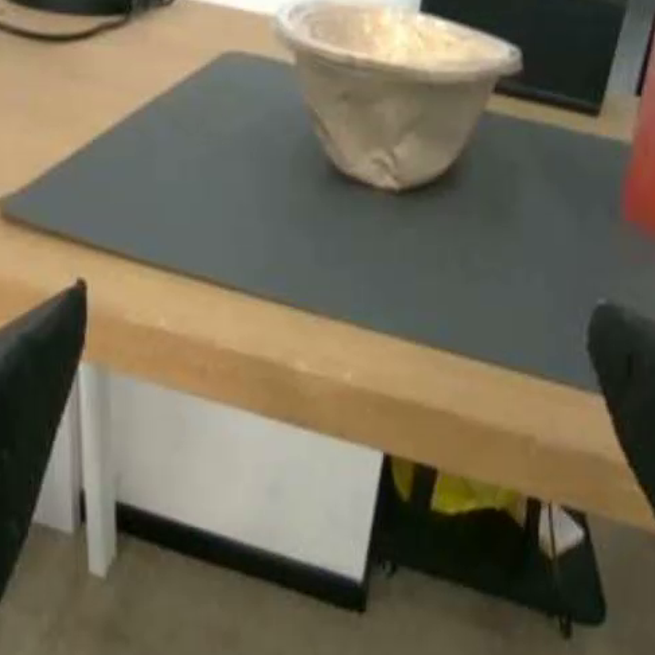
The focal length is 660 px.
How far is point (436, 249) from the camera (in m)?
0.349
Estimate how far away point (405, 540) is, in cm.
124.0
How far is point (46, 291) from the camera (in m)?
0.275
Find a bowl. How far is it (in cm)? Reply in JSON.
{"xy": [396, 82], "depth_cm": 34.4}
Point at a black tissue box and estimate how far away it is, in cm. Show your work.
Position in the image: (562, 18)
Edge pixels: (421, 6), (614, 52)
Span in pixels = √((614 - 421)² + (52 - 6)²) = 198 px
Physical span ≈ 19.7 cm
Depth = focal length × physical span / span in pixels = 660 × 19.7 / 198 = 65.7 cm
